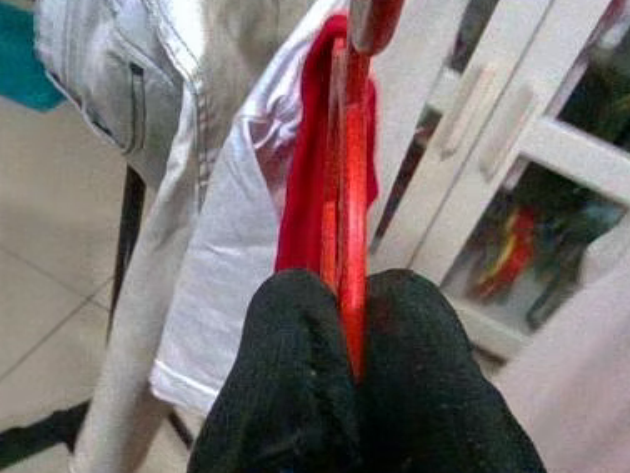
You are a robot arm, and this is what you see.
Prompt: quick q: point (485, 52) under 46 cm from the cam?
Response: nope

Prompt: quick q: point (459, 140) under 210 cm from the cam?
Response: yep

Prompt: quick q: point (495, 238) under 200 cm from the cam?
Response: yep

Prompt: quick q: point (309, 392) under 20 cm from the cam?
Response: yep

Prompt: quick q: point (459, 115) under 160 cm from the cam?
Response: yep

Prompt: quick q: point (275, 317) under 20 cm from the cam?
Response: yep

